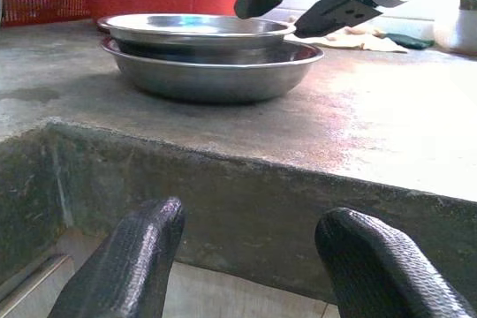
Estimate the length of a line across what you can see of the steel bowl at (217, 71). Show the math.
True span ~ 12.9 cm
Endpoints: (120, 69), (306, 73)
Span in the image = sqrt((306 - 120)**2 + (73 - 69)**2) = 186 px
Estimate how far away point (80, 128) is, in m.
0.20
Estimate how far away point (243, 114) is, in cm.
22.8
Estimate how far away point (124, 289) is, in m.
0.06
